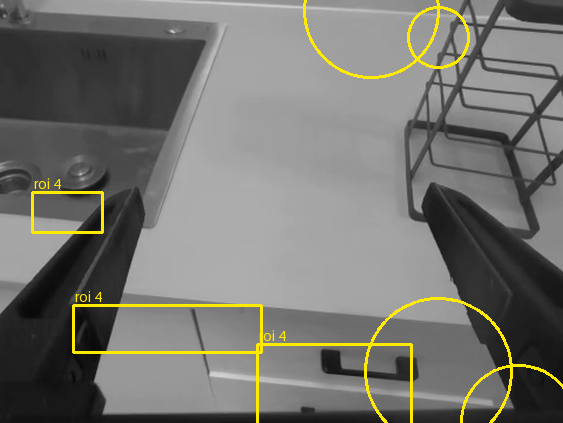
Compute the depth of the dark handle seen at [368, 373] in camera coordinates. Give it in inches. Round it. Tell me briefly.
The range from the camera to the dark handle seen at [368, 373] is 17 in.
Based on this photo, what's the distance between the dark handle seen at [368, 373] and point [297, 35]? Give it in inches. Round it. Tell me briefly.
Between the dark handle seen at [368, 373] and point [297, 35], the distance is 21 in.
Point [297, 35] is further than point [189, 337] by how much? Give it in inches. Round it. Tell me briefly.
Relative to the camera, point [297, 35] is deeper than point [189, 337] by 9 in.
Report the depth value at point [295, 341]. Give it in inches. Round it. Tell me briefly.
Seen from the camera, point [295, 341] lies at a depth of 16 in.
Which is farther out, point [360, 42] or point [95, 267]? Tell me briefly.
From the camera's viewpoint, the farther of point [360, 42] and point [95, 267] is point [360, 42].
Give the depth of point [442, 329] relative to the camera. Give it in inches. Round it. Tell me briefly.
The z-distance from the camera to point [442, 329] is 13 in.
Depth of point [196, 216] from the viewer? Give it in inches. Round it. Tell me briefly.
The distance from the camera to point [196, 216] is 15 in.
